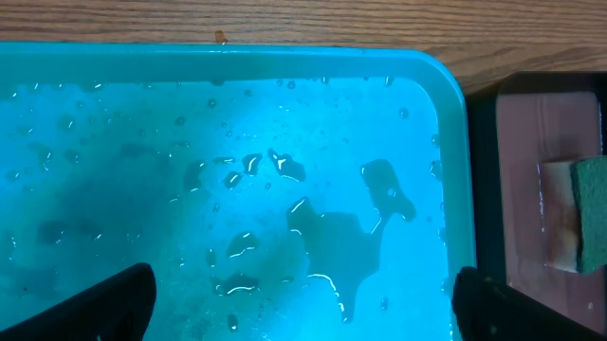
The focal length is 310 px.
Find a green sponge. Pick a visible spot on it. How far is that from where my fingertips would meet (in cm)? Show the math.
Where the fingertips would meet: pixel (301, 280), depth ≈ 9.5 cm
Green sponge: pixel (589, 170), depth ≈ 24.3 cm
Ahead = object depth - fingertip depth = 24.3 - 9.5 = 14.8 cm
Right of the fingertips ≈ 22.8 cm
Down from the fingertips ≈ -3.5 cm
Distance = sqrt(ahead^2 + right^2 + down^2) = sqrt(14.8^2 + 22.8^2 + (-3.5)^2) = 27.4 cm
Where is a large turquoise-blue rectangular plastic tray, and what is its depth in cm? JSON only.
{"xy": [253, 167], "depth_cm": 18.9}
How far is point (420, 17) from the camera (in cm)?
22.8
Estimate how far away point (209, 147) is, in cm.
18.1
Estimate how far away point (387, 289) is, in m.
0.22
